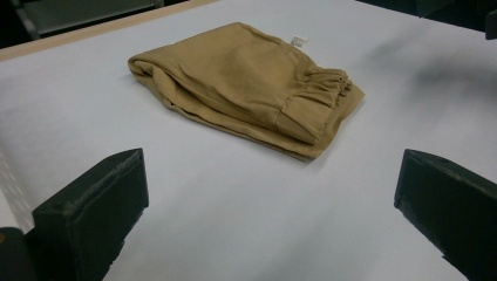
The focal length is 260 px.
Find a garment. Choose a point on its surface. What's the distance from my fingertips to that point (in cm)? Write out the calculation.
Where the fingertips would meet: at (270, 157), depth ≈ 11.4 cm
Garment: at (252, 82), depth ≈ 24.1 cm
Ahead = object depth − fingertip depth = 24.1 − 11.4 = 12.7 cm
Right of the fingertips ≈ -0.6 cm
Down from the fingertips ≈ -6.3 cm
Total distance = √(ahead² + right² + down²) = √(12.7² + (-0.6)² + (-6.3)²) = 14.2 cm
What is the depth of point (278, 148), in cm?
22.4
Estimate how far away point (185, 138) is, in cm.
23.4
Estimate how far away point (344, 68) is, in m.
0.336
